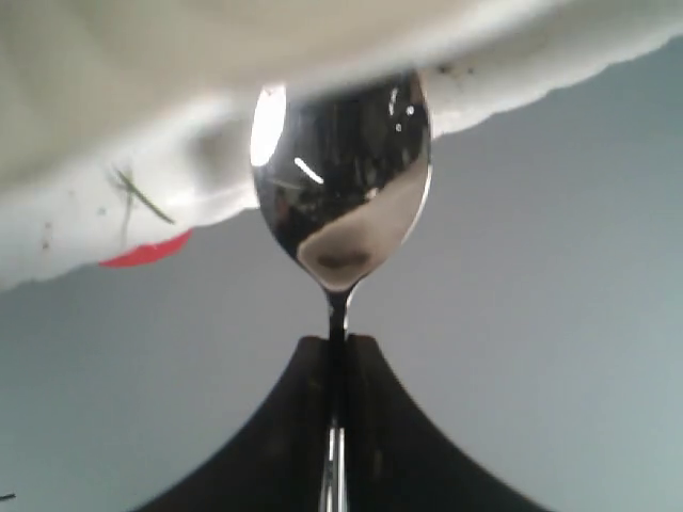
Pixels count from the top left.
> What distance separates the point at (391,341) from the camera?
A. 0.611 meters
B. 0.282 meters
A
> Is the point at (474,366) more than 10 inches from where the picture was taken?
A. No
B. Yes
B
